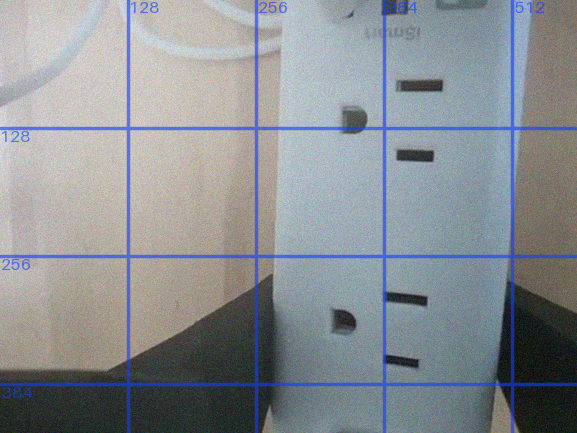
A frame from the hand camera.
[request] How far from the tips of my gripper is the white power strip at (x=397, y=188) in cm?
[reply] 4.4
